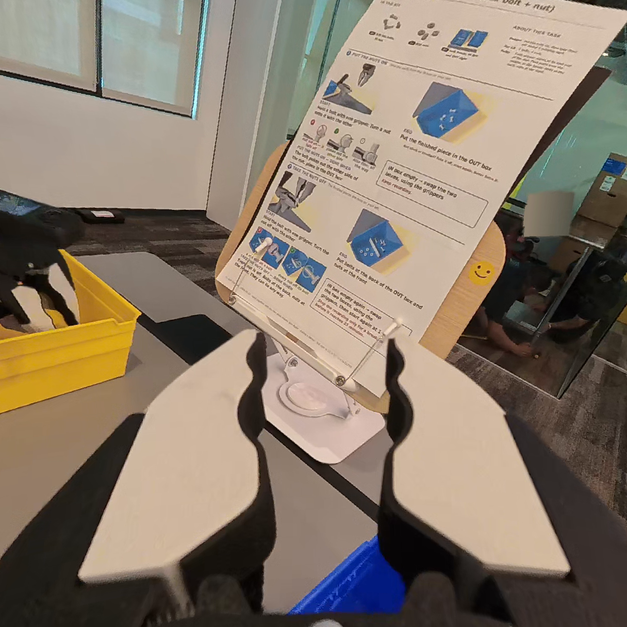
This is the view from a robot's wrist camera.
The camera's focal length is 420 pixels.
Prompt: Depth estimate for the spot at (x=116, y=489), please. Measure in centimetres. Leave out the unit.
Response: 7.4

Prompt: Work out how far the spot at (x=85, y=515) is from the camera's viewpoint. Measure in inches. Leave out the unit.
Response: 2.7

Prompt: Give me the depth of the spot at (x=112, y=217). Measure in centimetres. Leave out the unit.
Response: 305.0

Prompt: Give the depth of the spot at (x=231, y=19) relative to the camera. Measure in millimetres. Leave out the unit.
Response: 3317

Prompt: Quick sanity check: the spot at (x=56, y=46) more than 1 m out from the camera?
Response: yes

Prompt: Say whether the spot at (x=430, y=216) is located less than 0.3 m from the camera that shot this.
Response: no

